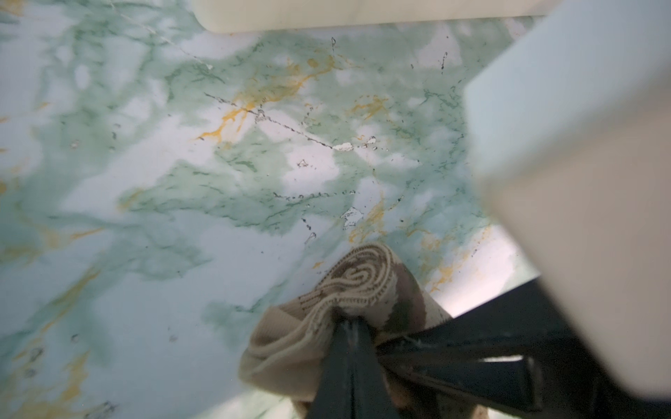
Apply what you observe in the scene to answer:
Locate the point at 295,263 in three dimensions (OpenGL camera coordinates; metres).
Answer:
(-0.027, -0.032, -0.115)

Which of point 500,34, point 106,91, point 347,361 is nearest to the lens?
point 347,361

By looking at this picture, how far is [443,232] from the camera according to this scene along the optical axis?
148mm

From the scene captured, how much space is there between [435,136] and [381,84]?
0.150 feet

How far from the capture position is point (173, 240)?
9.8 centimetres

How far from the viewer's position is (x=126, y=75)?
3.70 inches

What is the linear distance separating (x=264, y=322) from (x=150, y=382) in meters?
0.054

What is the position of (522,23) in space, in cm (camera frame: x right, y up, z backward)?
(13.4, 12.4, -18.2)

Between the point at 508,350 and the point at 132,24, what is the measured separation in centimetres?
17.6

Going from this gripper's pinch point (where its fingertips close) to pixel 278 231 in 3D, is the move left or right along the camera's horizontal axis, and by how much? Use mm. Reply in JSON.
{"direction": "left", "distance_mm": 33}

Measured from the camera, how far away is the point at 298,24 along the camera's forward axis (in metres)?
0.115

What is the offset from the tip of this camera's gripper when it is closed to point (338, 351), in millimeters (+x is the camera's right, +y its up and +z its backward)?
(-3, 5, 22)

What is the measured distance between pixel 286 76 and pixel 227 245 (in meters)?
0.080

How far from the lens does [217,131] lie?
4.13 inches

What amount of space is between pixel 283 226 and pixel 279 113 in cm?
5.1

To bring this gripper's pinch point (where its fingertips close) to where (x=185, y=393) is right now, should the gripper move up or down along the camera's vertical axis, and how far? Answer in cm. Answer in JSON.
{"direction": "down", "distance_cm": 2.7}

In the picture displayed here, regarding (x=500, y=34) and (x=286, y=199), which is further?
(x=500, y=34)

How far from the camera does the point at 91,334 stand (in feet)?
0.288

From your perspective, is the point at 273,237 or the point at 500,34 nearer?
the point at 273,237

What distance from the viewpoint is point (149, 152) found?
0.096 metres

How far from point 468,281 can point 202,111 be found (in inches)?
6.89

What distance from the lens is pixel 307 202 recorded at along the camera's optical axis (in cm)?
11.8

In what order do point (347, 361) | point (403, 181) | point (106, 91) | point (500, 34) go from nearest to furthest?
1. point (347, 361)
2. point (106, 91)
3. point (403, 181)
4. point (500, 34)

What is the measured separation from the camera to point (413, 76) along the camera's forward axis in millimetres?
144

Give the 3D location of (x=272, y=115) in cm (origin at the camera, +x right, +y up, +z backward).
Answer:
(-3.7, 3.5, -11.3)

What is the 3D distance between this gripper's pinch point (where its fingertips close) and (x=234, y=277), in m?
0.055
